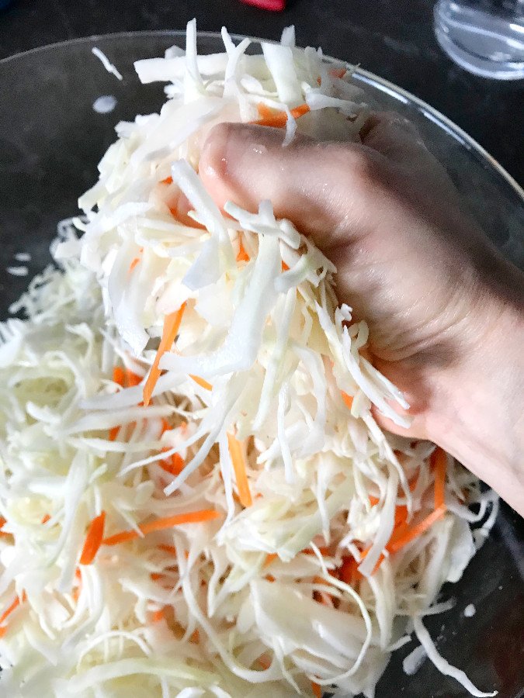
Please determine how far apart the spot at pixel x=387, y=243 and the shredded carrot @ x=162, y=524 are.
[A] 13.0 cm [B] 21.9 cm
Answer: [A] 13.0 cm
How far away from the viewer does the shredded carrot @ x=162, y=524 sit?
[A] 68.2 cm [B] 32.5 cm
Answer: [B] 32.5 cm
How far off is the spot at pixel x=387, y=243 from whoever took this picture?
[A] 102.1 cm [B] 26.5 cm [C] 41.5 cm [D] 65.1 cm
Answer: [B] 26.5 cm
